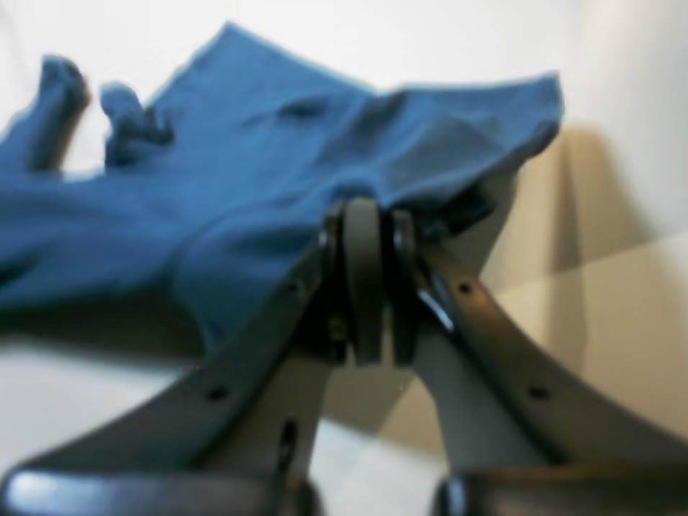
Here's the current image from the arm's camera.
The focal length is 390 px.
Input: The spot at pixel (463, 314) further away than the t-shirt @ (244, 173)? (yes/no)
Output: No
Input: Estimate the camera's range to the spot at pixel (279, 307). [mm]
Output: The spot at pixel (279, 307) sits about 82 millimeters away.
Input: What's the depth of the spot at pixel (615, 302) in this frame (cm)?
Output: Around 20.4 centimeters.
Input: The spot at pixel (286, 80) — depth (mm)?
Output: 366 millimeters from the camera.
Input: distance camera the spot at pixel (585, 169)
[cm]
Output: 24.5 centimeters.
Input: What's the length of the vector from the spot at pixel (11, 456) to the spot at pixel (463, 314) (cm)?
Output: Close to 31.5 centimeters.
